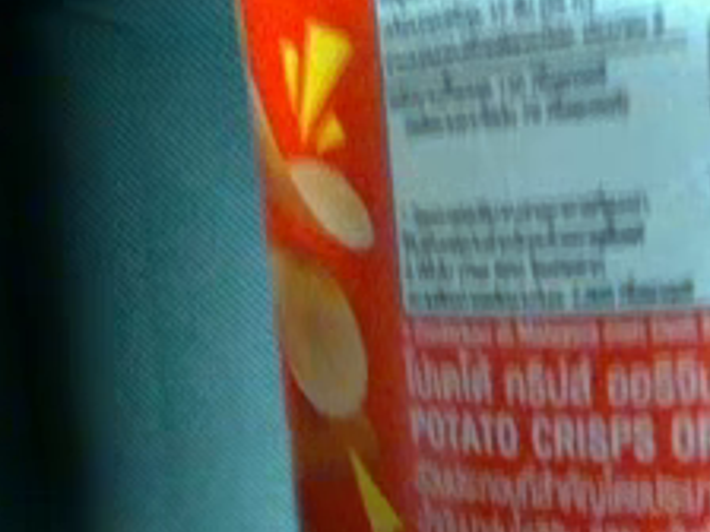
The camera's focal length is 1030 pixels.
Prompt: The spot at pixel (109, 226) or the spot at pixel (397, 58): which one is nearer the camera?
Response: spot at pixel (397, 58)

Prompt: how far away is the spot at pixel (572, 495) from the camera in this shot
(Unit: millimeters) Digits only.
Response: 74

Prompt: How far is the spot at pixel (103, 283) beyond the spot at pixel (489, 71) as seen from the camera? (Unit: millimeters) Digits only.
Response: 75

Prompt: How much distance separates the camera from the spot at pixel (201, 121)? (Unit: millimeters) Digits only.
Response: 142

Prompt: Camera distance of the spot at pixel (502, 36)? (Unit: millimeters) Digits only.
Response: 72

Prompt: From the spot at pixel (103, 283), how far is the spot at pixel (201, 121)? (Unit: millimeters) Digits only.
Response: 28

